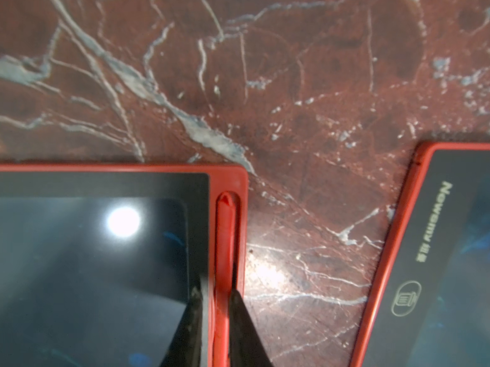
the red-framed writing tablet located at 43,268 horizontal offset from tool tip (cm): 7 left
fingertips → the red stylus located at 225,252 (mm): 22
